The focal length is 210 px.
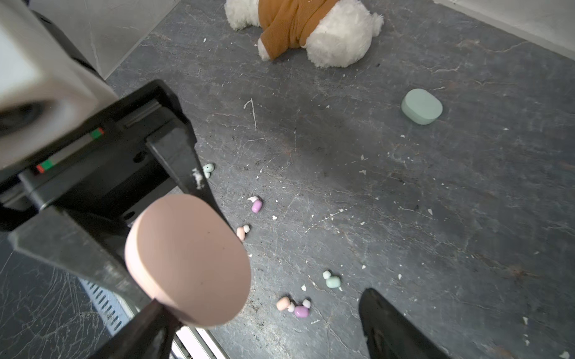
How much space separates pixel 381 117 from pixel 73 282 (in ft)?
2.093

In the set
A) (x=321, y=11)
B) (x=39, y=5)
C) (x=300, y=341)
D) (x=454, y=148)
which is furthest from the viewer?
(x=39, y=5)

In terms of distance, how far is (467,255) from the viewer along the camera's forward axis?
1.075 feet

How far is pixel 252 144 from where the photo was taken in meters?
0.402

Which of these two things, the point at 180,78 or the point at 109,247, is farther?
the point at 180,78

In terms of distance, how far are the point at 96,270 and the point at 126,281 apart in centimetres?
1.3

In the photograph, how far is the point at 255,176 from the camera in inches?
15.21

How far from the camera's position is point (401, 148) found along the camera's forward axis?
37.4 centimetres

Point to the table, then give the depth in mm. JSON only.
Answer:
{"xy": [439, 217], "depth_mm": 343}

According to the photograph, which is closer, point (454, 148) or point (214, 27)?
point (454, 148)

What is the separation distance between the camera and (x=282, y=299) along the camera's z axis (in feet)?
1.066

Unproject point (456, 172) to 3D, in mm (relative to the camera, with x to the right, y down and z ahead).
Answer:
(267, -11, 356)

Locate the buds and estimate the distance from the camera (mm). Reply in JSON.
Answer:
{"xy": [300, 310], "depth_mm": 316}

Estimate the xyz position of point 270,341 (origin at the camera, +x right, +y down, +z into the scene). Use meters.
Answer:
(-0.028, 0.232, 0.322)

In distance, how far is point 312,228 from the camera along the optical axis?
1.166 ft

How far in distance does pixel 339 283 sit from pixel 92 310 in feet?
1.422

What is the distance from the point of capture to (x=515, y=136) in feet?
1.185

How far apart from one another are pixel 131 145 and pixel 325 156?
1.046ft

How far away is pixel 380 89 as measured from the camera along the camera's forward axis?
403mm
